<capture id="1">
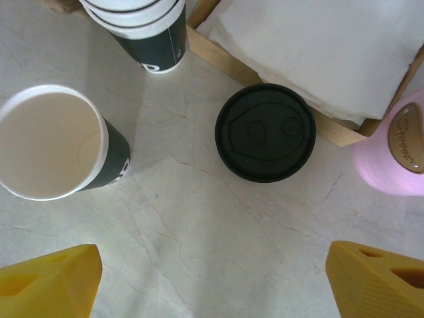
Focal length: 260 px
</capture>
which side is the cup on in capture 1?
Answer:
Left.
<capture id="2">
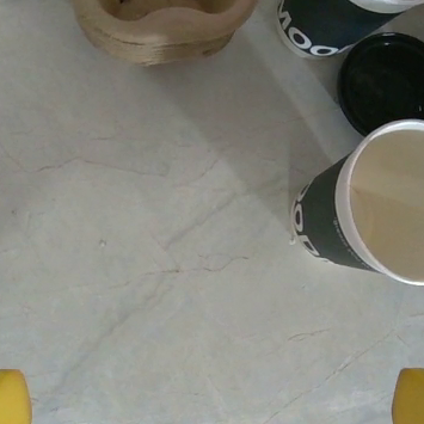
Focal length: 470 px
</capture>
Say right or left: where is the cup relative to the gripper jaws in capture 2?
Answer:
Right.
